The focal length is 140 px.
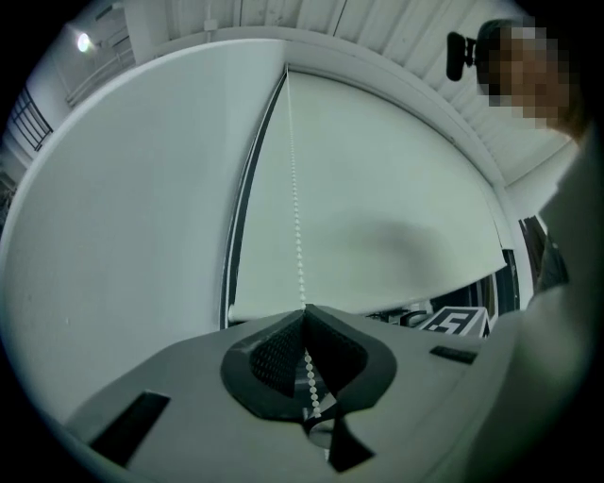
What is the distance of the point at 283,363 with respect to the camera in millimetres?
70

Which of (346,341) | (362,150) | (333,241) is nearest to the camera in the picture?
(346,341)

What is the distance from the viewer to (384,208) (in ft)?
0.95

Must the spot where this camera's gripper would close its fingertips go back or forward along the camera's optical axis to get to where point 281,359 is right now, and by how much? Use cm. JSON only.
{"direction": "back", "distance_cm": 4.2}

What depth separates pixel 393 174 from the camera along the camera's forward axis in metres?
0.34

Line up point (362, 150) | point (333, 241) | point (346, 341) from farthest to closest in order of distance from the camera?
point (362, 150) > point (333, 241) > point (346, 341)

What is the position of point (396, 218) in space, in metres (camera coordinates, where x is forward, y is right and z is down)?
(0.286, 0.213, -0.050)

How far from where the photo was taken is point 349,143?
0.34 m

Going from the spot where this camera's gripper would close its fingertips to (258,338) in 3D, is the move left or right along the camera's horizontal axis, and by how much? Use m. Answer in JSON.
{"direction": "left", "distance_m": 0.030}

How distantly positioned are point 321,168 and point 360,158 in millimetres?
135

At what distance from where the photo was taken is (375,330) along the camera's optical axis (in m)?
0.06

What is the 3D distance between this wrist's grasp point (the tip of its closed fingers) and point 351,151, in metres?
0.39

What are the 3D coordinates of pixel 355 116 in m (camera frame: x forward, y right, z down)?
(0.423, 0.201, -0.475)

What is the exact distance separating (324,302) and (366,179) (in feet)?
0.94

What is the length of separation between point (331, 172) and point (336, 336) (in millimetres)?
305

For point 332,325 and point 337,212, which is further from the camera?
point 337,212

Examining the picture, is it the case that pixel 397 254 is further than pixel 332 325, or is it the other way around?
pixel 397 254

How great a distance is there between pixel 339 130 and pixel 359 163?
0.483 feet

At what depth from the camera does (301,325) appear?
0.297 feet

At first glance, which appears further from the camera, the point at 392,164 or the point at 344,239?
the point at 392,164

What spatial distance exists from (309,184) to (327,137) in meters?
0.19

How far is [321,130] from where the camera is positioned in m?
0.34

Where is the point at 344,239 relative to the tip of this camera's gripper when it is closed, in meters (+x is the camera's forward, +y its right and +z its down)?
(0.139, 0.068, -0.056)

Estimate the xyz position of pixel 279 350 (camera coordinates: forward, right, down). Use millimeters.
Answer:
(68, -13, 62)

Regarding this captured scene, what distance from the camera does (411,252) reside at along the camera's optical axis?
0.27 meters

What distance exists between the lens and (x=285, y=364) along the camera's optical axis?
71 mm

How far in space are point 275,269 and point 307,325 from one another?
0.14 meters
